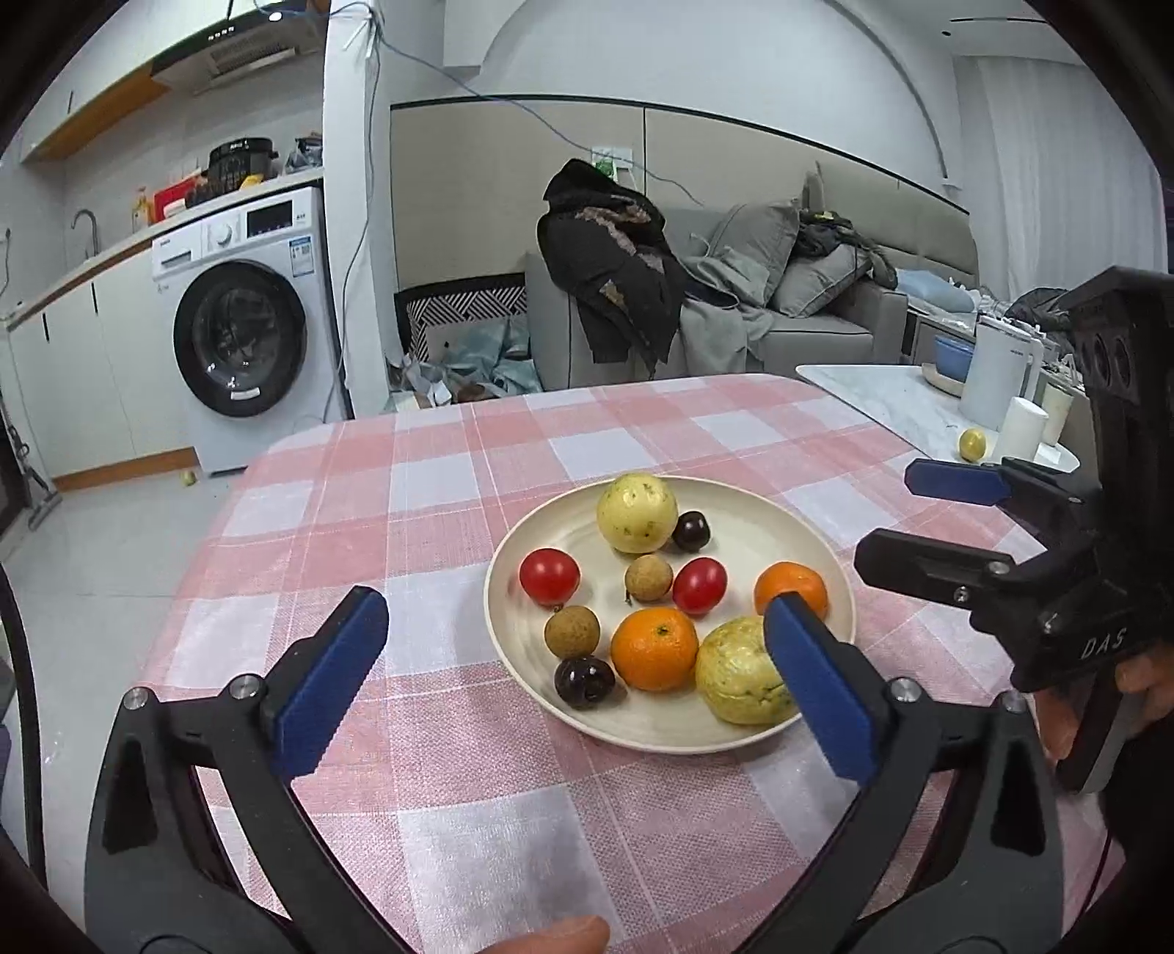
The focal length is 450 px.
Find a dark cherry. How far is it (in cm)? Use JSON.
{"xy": [585, 682], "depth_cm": 17.2}
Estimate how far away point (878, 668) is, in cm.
18.3
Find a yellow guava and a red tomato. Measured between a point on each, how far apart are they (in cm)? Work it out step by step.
Yellow guava: at (636, 511), depth: about 24.8 cm
Red tomato: at (549, 575), depth: about 22.6 cm
Gap across the image: about 5.6 cm
Depth gap = 24.8 - 22.6 = 2.2 cm
Straight-line distance = sqrt(gap across the image^2 + depth gap^2) = sqrt(5.6^2 + 2.2^2) = 6.0 cm
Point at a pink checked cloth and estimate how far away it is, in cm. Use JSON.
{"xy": [456, 470], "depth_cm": 37.3}
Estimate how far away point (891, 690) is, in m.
0.061
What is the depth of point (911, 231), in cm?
192.2
